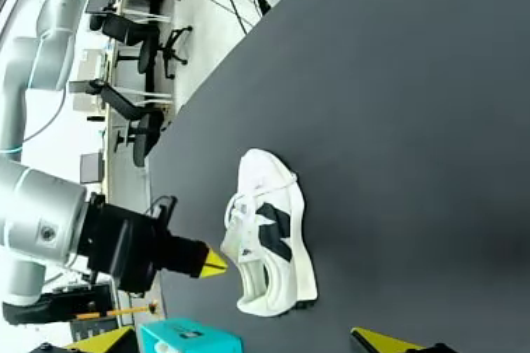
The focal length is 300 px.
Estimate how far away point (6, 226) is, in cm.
23.6
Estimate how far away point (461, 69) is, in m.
0.242
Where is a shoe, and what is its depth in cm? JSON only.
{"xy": [264, 215], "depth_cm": 45.8}
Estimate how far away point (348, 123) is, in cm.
39.7
